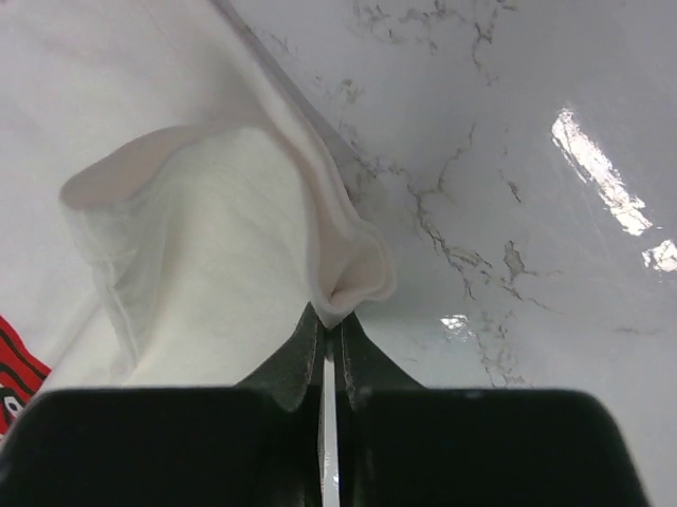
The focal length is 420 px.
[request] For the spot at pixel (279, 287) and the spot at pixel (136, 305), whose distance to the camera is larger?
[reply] the spot at pixel (136, 305)
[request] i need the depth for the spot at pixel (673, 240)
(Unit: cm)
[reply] 10.7 centimetres
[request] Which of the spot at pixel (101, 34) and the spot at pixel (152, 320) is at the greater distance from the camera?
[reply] the spot at pixel (152, 320)
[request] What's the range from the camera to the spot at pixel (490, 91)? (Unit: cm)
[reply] 10.6 centimetres
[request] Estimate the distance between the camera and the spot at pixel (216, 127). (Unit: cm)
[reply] 13.4 centimetres
